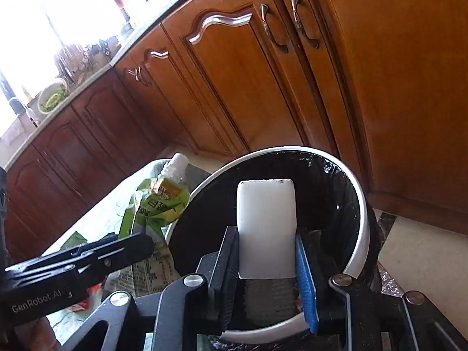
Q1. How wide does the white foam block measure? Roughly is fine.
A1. About 3 cm

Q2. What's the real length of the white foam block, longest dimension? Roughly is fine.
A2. About 5 cm

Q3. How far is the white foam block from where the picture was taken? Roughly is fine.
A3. About 11 cm

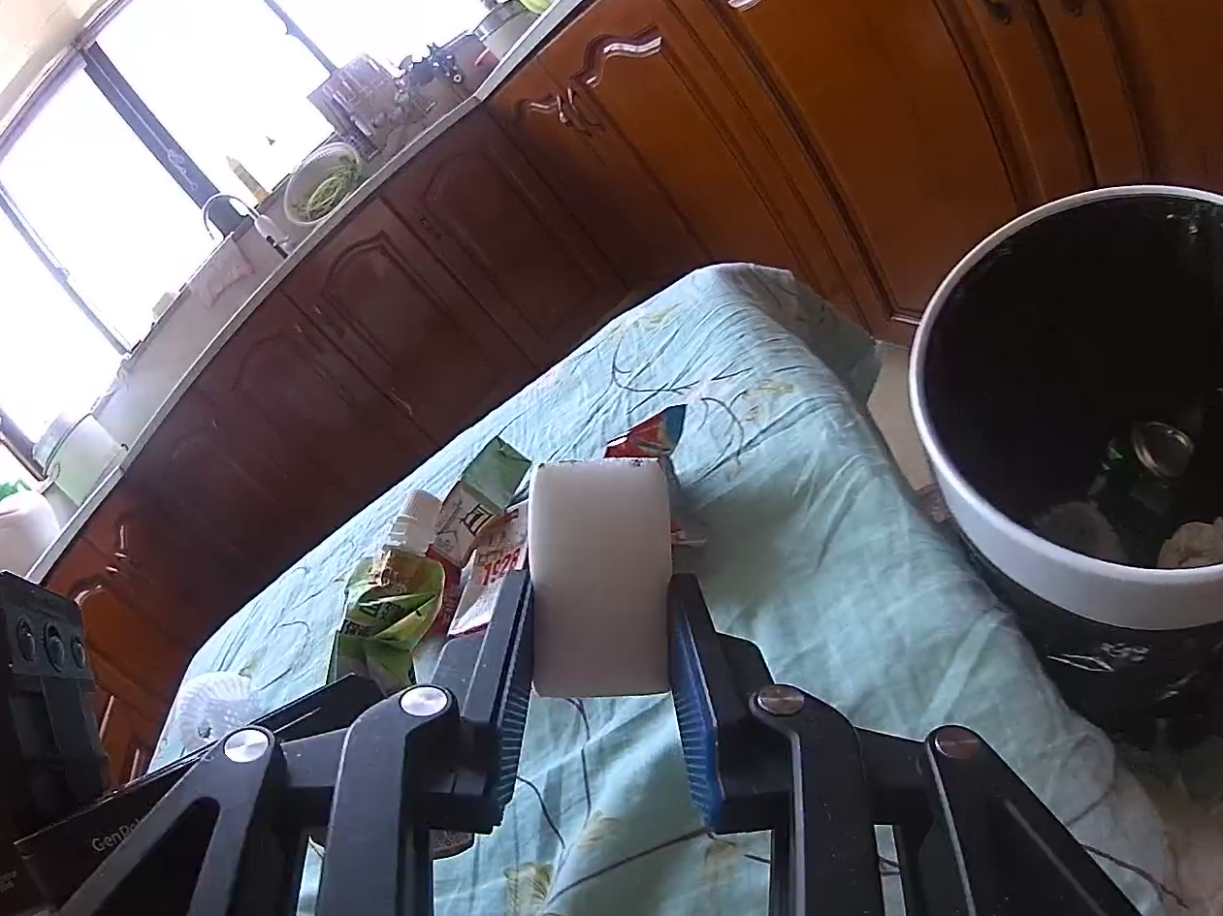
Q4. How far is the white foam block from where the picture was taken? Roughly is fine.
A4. About 11 cm

